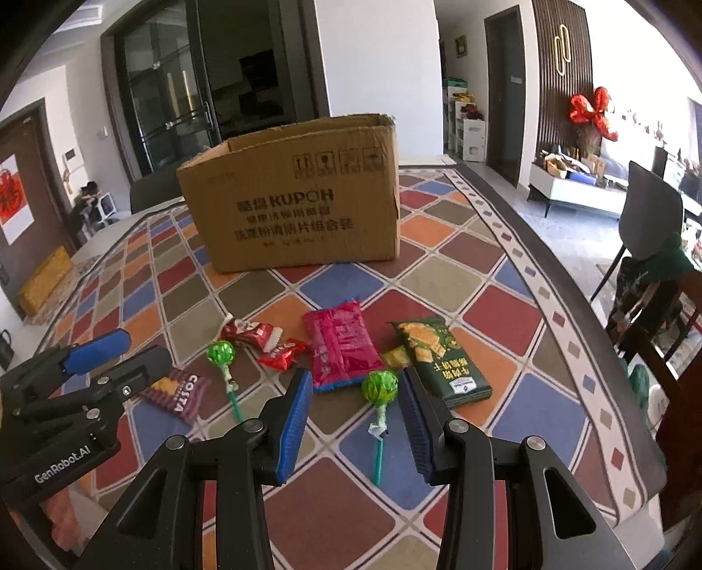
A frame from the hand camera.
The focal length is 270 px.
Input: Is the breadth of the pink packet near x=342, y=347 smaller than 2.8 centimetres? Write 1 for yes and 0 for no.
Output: 0
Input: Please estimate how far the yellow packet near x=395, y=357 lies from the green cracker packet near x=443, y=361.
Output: 3.5 centimetres
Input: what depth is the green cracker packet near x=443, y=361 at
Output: 18.0 centimetres
